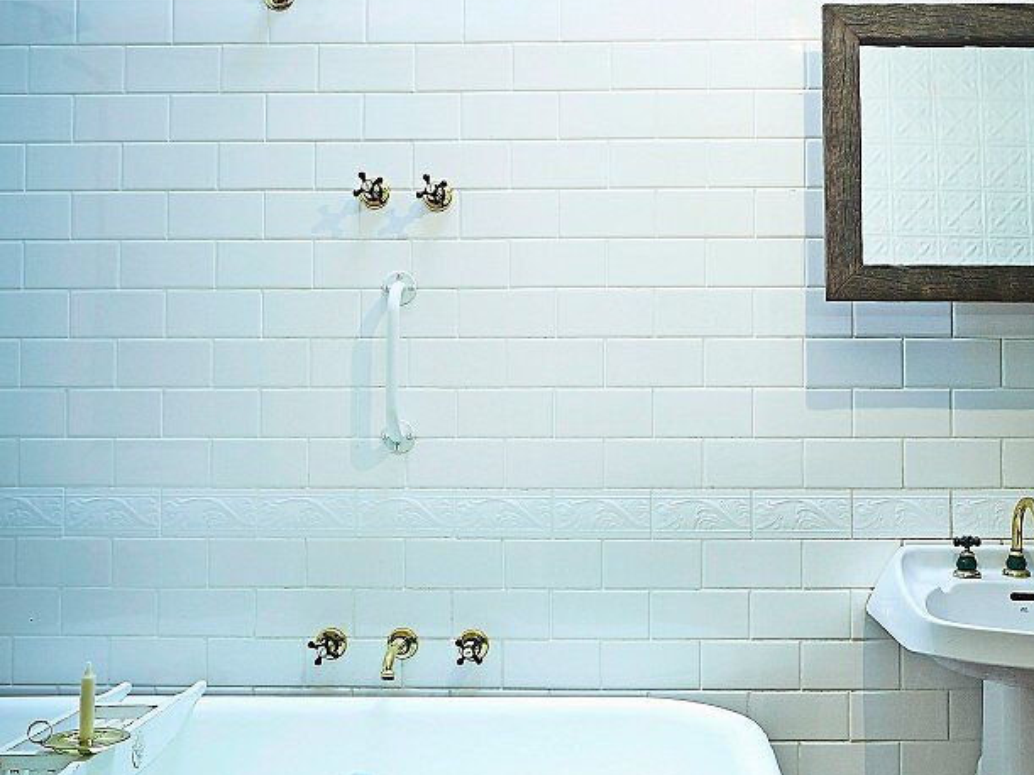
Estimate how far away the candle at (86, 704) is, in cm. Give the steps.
Edge pixels: (89, 665), (85, 754)
Real size ≈ 16.1 cm
Apparent size = √((89 - 85)² + (754 - 665)²) = 89 px
Focal length ≈ 1290 px
Distance from the camera = focal length × real size / apparent size = 1290 × 16.1 / 89 = 233.4 cm
